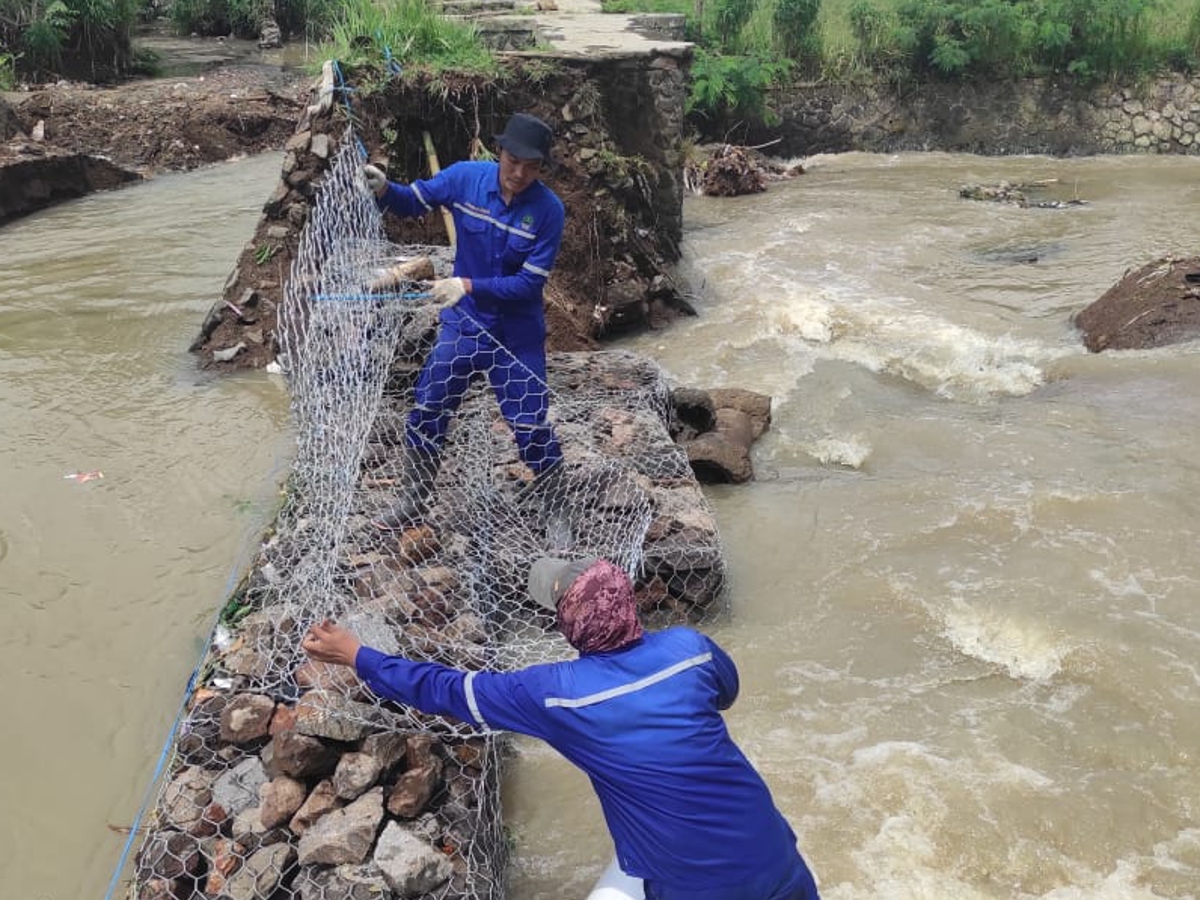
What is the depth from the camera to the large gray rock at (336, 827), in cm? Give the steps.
Edge pixels: (297, 856), (385, 810)
Physical span across the view ≈ 28.5 cm
Span in the image = √((385 − 297)² + (856 − 810)²) = 99 px
Focal length ≈ 1030 px
Depth = focal length × physical span ÷ span in the image = 1030 × 28.5 ÷ 99 = 296.5 cm
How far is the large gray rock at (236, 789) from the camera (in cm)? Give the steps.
Edge pixels: (213, 801), (263, 766)
Physical span across the view ≈ 19.0 cm
Span in the image = √((263 − 213)² + (801 − 766)²) = 61 px
Depth = focal length × physical span ÷ span in the image = 1030 × 19.0 ÷ 61 = 320.8 cm
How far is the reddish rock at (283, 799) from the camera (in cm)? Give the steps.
Edge pixels: (282, 775), (282, 827)
Physical span across the view ≈ 15.6 cm
Span in the image = 827 − 775 = 52 px
Depth = focal length × physical span ÷ span in the image = 1030 × 15.6 ÷ 52 = 309.0 cm
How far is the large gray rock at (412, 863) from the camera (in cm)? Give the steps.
Edge pixels: (378, 836), (442, 884)
Physical span across the view ≈ 22.3 cm
Span in the image = √((442 − 378)² + (884 − 836)²) = 80 px
Depth = focal length × physical span ÷ span in the image = 1030 × 22.3 ÷ 80 = 287.1 cm
